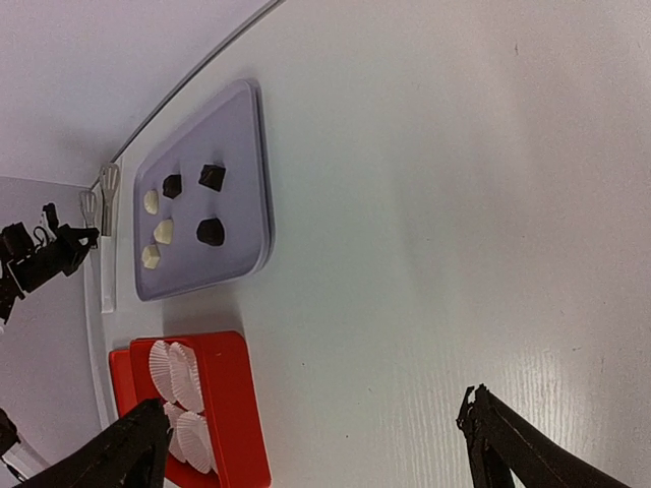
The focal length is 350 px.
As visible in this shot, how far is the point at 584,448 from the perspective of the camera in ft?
0.48

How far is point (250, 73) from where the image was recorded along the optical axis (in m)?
0.36

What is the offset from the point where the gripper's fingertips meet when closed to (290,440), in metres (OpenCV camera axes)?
(-0.025, 0.132, 0.199)

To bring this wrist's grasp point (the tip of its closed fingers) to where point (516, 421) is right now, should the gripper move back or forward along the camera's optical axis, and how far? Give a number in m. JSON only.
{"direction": "back", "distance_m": 0.022}

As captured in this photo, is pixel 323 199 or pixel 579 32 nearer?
pixel 579 32

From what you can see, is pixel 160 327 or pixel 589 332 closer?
pixel 589 332

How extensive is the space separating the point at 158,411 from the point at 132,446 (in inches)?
0.69

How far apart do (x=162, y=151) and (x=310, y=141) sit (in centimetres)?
29.1

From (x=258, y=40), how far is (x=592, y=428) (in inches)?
18.70

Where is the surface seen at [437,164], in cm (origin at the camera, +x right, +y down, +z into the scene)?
(8.2, -5.5, 22.5)

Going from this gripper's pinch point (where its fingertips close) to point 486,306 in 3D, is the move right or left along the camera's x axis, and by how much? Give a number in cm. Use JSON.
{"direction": "right", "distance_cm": 10.6}

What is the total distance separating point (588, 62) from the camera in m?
0.16

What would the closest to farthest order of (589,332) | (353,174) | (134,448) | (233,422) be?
(134,448) < (589,332) < (353,174) < (233,422)

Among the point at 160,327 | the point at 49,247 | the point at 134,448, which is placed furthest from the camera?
the point at 49,247

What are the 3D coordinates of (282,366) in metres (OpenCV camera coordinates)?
(-0.033, 0.111, 0.304)

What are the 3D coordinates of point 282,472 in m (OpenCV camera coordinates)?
(-0.036, 0.228, 0.298)

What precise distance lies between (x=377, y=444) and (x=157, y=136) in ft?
1.72

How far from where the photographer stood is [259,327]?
12.79 inches

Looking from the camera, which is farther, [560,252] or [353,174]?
[353,174]

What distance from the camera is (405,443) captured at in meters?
0.22

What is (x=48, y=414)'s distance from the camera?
1.998 feet

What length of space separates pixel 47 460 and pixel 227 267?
2.614ft

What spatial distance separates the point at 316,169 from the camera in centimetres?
29.1

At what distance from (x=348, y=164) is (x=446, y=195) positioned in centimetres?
8.6

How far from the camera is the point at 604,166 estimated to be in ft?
0.51

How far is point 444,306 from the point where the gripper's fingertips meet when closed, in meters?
0.15

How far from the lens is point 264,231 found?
31.7 centimetres
